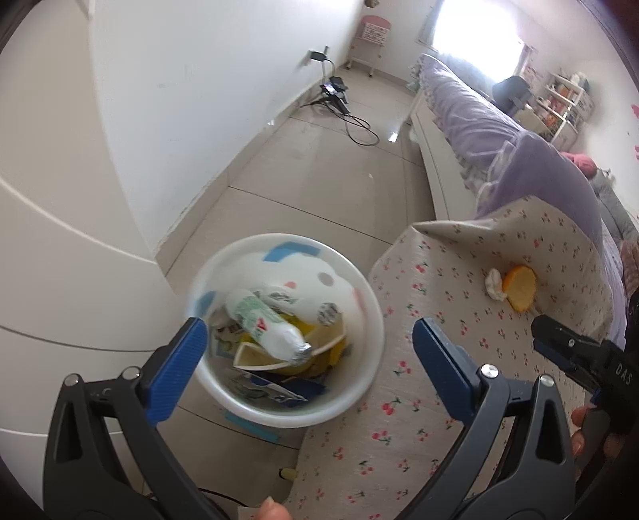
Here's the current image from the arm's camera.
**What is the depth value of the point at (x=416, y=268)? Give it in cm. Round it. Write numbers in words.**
Twenty-six centimetres.

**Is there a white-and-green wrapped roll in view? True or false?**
True.

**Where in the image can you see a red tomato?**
Not found.

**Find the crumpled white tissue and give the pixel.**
(x=495, y=283)

